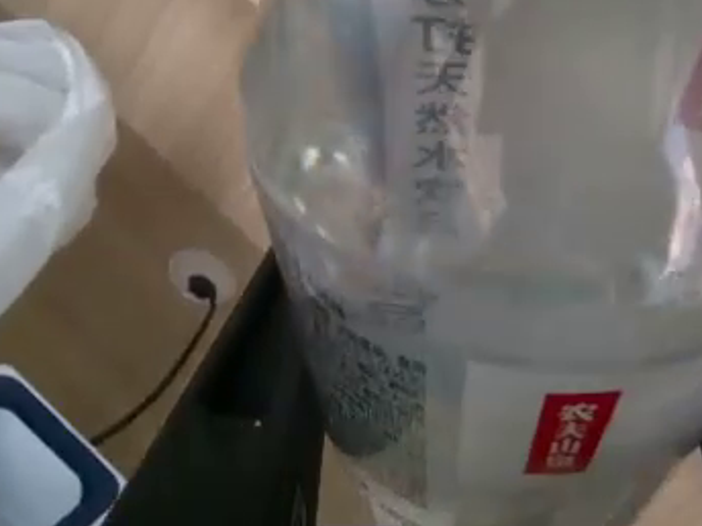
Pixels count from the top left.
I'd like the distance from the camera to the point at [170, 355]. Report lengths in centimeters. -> 49.4 cm
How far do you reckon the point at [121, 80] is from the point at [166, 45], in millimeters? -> 60 mm
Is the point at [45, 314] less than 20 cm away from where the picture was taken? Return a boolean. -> false
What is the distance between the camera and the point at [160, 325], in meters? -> 0.507 m
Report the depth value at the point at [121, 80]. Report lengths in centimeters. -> 61.9 cm
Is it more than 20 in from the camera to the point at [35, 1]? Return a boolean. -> true
